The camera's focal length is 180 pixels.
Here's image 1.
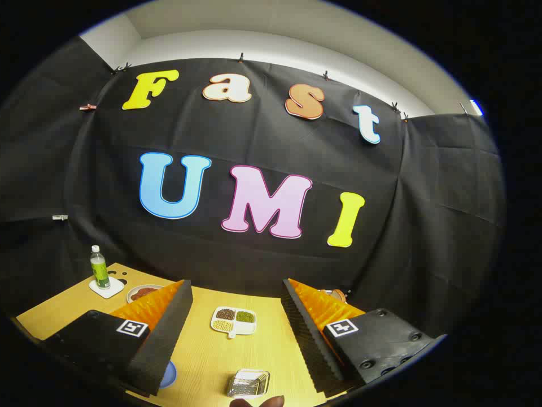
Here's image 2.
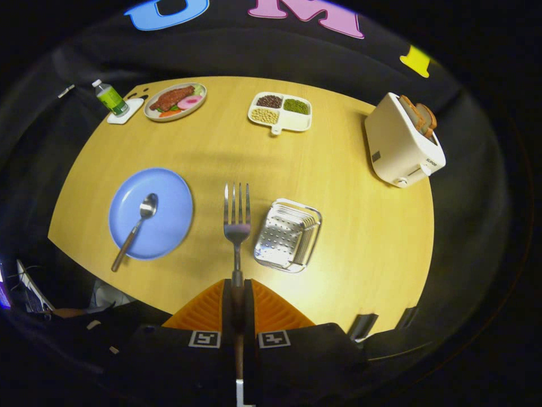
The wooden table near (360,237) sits 34.3 cm from the camera.
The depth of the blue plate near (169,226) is 32.0 cm.
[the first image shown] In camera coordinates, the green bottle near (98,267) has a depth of 42.6 cm.
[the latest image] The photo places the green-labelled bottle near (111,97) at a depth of 32.8 cm.
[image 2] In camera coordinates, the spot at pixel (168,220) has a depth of 32.4 cm.
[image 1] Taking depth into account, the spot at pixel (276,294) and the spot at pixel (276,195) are 57.9 cm apart.
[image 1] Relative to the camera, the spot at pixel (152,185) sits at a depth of 71.0 cm.
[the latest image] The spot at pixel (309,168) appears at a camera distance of 38.8 cm.
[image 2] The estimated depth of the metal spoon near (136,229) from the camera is 30.0 cm.
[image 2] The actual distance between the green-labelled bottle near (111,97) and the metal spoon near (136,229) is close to 53.0 cm.
